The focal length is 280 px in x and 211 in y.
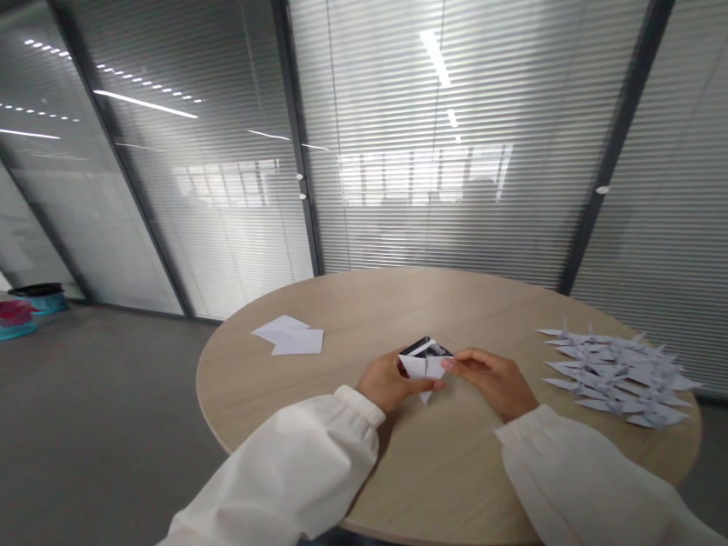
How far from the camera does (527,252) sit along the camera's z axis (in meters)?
1.86

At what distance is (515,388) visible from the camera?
29.0cm

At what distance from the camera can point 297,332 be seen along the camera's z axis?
0.57 m

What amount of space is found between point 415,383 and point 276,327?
14.40 inches

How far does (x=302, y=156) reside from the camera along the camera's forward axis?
1201mm

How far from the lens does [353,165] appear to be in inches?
266.03

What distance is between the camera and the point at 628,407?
1.118 ft

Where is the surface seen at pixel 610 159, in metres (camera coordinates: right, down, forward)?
(0.782, -0.478, 0.876)

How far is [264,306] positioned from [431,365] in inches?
19.93

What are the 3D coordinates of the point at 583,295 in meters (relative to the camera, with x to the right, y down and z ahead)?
(0.868, 0.119, 1.083)

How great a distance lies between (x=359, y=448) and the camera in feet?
0.86

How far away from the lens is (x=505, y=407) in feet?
0.91

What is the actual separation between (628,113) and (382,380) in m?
1.17

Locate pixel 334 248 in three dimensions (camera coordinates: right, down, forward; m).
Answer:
(-0.155, -0.172, 1.465)

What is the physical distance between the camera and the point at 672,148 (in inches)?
34.34

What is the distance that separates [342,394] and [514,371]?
0.654ft

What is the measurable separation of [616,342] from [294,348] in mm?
577
